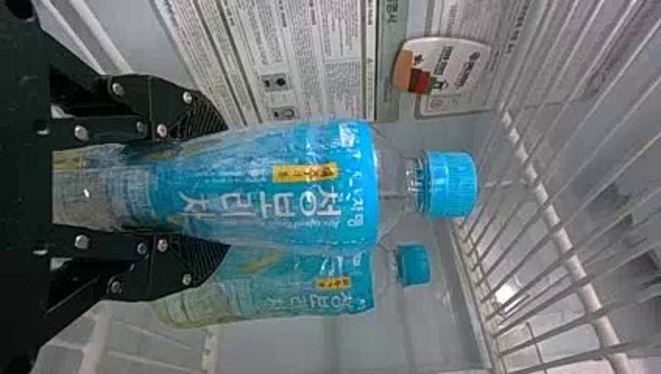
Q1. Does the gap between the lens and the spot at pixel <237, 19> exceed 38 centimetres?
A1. No

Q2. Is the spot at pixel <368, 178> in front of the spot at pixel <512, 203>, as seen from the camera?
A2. Yes

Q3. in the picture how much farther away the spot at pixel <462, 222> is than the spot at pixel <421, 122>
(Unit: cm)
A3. About 7.4 centimetres.

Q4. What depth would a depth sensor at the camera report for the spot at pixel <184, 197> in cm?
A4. It's roughly 11.9 centimetres from the lens.

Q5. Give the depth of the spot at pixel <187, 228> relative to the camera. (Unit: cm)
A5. It's about 12.5 centimetres away.

